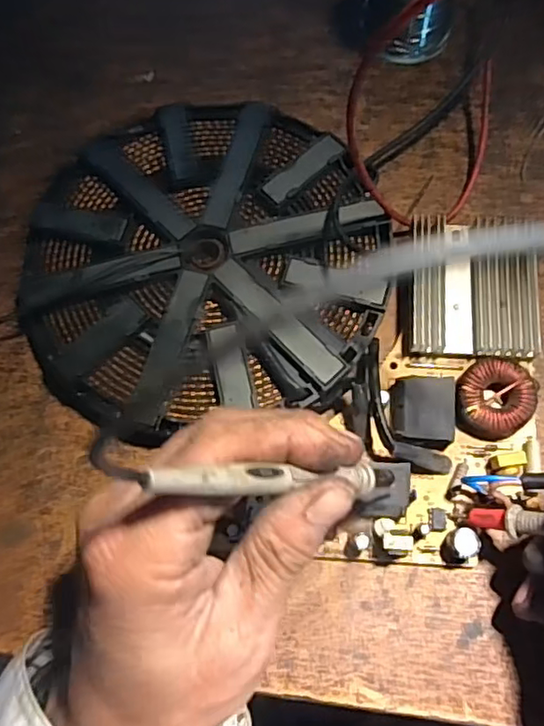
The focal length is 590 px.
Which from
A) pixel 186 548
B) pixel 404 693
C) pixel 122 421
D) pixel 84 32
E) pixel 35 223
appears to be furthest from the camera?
pixel 84 32

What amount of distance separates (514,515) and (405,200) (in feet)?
0.57

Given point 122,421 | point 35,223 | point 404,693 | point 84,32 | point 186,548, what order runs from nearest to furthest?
point 186,548
point 404,693
point 122,421
point 35,223
point 84,32

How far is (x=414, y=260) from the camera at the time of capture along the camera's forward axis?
0.29 meters

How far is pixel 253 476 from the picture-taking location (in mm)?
174

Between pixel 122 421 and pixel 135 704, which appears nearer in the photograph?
pixel 135 704

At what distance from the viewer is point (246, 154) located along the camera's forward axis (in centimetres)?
31.2

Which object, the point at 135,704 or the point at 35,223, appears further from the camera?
the point at 35,223

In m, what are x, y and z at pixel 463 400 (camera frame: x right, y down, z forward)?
(0.088, 0.017, 0.265)

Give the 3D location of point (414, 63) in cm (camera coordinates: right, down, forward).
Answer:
(8.3, -17.3, 34.7)

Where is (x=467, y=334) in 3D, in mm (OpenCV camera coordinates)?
(94, -13, 279)

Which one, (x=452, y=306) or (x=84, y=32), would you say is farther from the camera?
(x=84, y=32)

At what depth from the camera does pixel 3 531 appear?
278mm

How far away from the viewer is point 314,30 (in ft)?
1.18

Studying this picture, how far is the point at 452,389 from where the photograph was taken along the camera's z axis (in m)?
0.27

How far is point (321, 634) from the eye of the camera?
0.25m

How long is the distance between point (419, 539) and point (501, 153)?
212 mm

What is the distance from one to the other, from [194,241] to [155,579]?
0.586 ft

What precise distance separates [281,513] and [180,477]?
4.2 centimetres

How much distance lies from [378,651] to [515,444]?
112 millimetres

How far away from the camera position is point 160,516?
6.71 inches

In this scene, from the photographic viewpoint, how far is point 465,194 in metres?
0.31

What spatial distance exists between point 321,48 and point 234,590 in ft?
1.01
